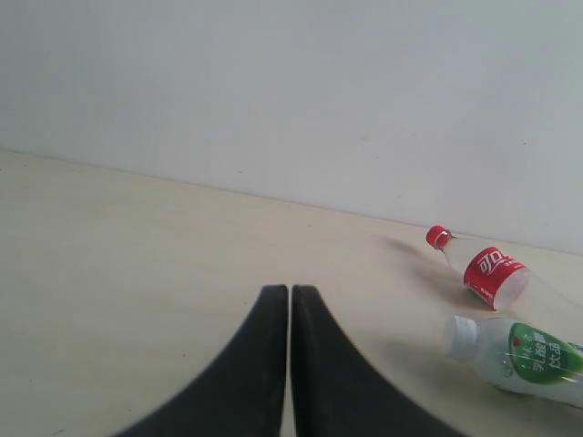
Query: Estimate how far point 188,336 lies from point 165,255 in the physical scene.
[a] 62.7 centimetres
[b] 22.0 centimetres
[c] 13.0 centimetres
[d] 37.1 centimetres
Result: [c] 13.0 centimetres
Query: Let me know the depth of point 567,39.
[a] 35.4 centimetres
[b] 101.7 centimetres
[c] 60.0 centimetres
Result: [c] 60.0 centimetres
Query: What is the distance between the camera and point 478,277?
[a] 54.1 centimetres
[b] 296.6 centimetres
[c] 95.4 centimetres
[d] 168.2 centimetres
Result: [a] 54.1 centimetres
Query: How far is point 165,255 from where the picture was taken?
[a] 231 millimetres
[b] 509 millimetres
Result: [b] 509 millimetres
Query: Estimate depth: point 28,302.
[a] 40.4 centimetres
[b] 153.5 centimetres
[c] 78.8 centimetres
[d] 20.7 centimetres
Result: [a] 40.4 centimetres
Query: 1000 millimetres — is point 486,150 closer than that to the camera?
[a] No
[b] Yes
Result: [b] Yes
